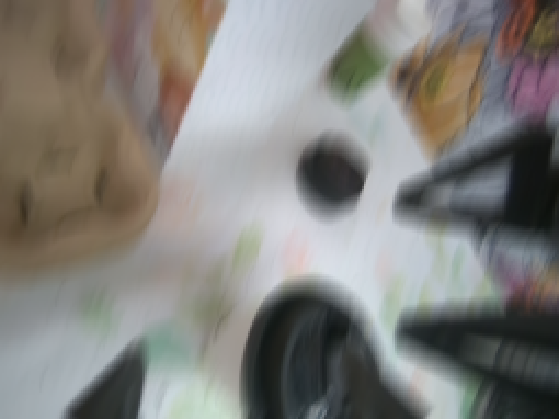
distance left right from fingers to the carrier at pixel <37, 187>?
left by 0.141 m
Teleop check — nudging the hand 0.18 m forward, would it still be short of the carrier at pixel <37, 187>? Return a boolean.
false
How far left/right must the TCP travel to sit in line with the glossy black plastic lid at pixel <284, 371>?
right by 0.019 m
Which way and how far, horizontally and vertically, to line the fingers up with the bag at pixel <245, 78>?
right by 0.002 m, up by 0.089 m
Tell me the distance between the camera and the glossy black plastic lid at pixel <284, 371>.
around 0.118 m
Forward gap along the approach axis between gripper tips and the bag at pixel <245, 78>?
around 0.130 m
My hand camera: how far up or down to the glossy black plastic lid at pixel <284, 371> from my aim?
down by 0.025 m
